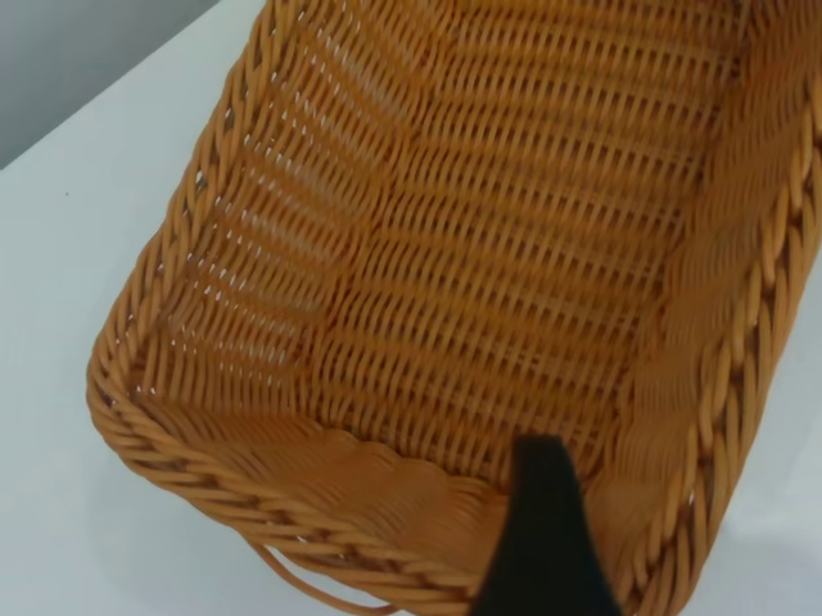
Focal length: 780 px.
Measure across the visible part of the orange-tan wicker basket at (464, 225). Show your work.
True span ~ 21.7 cm
Edges: (114, 307), (796, 307)
Span in pixels = 796 - 114 = 682 px
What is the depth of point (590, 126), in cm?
33.1
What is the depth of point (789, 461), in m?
0.28
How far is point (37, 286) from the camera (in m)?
0.40
